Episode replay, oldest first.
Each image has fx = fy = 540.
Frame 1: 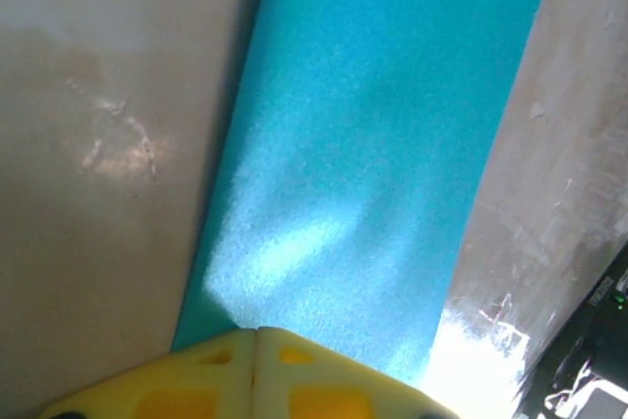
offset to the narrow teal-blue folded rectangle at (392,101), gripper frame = 25 mm to the right, 39 mm up, 22 mm forward
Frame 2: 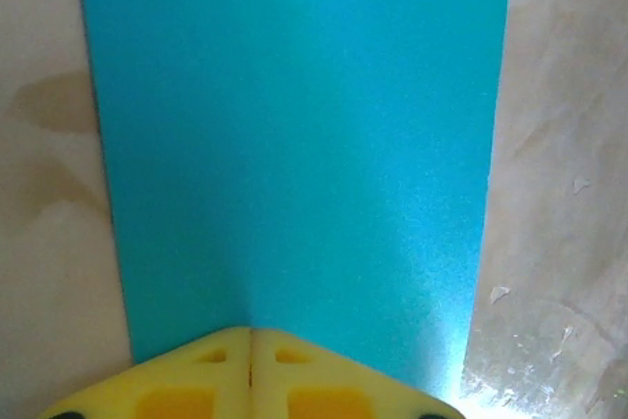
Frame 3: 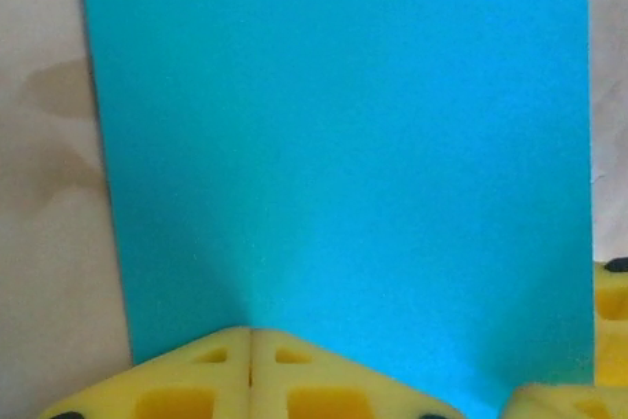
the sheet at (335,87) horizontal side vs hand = right
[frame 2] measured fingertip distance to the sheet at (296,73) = 49 mm
